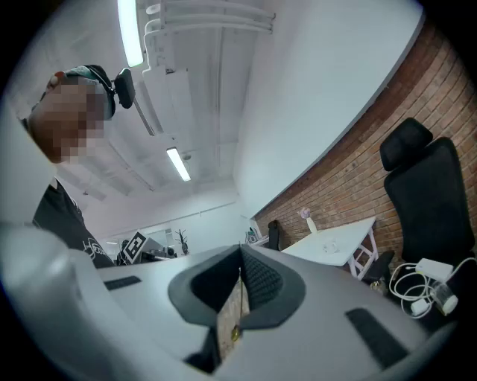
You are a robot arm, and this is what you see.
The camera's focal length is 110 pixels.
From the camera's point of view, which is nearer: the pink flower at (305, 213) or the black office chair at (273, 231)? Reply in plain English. The pink flower is closer.
